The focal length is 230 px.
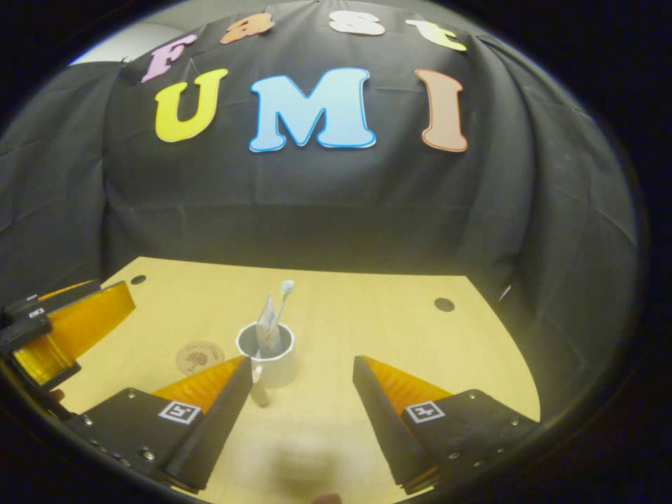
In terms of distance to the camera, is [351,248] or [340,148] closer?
[340,148]

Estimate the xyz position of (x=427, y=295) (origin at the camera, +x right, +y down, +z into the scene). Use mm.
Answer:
(214, 111, 479)

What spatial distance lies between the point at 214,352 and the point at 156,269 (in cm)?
42.3

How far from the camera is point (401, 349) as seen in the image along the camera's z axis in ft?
1.085

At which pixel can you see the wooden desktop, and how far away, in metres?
(386, 329), 0.378 metres

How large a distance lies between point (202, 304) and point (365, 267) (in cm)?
44.3

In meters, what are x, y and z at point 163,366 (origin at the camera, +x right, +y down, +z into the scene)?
(-0.273, 0.214, 0.234)

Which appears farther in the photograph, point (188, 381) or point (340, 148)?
point (340, 148)

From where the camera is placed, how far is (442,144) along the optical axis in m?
0.471

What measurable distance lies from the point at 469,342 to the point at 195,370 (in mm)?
475

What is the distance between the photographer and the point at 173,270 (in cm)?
51.3

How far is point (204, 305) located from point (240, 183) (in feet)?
1.287

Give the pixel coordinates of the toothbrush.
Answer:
(285, 291)

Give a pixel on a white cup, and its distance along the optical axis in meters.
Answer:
[270,360], 0.208 meters

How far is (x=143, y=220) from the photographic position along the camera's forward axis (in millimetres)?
626

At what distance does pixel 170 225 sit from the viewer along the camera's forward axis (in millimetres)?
630

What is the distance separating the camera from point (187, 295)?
0.424 meters

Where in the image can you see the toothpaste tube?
(266,316)

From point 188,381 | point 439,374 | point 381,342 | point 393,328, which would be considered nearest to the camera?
point 188,381

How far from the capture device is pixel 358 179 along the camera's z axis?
21.27 inches

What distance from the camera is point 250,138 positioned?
0.513 m

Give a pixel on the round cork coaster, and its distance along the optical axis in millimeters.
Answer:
(199, 356), 275 millimeters
